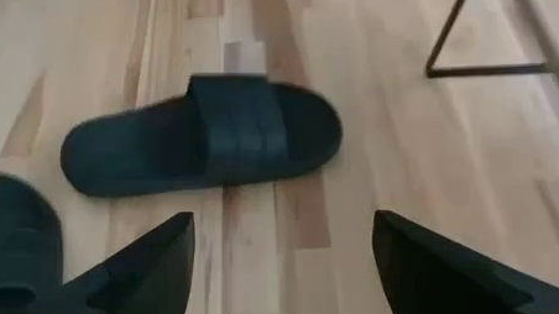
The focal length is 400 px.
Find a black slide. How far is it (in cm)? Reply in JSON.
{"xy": [250, 131], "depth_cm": 31.3}
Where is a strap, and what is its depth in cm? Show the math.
Position in the image: (234, 97)
Opposite edges: (227, 75), (253, 178)
Span in the image = sqrt((253 - 227)^2 + (178 - 75)^2) = 106 px
Real span ≈ 8.9 cm
Depth = focal length * real span / span in the image = 400 * 8.9 / 106 = 33.6 cm
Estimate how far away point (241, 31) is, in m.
0.445
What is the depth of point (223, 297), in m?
0.307
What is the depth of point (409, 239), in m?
0.086
